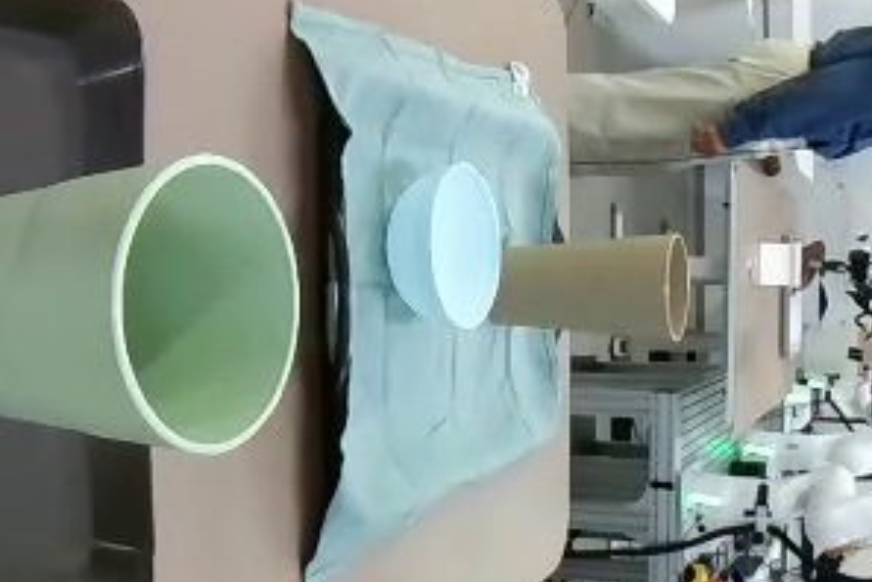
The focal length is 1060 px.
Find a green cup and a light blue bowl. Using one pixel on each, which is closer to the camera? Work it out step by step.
Green cup: at (77, 295), depth ≈ 28.9 cm
Light blue bowl: at (447, 221), depth ≈ 75.5 cm
Comparison: 28.9 < 75.5
Closer to the camera: green cup
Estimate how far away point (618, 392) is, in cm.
314.2
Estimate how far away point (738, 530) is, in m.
3.056
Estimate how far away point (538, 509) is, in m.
1.270
